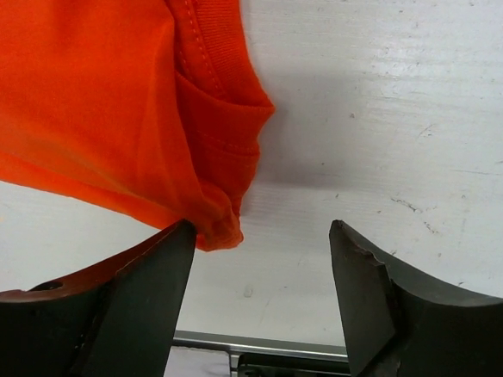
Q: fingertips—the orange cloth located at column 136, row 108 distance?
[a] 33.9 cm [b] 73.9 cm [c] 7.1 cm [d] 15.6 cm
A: c
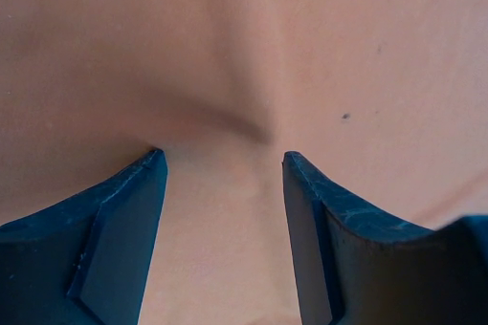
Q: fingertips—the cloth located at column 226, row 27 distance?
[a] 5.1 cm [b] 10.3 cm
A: a
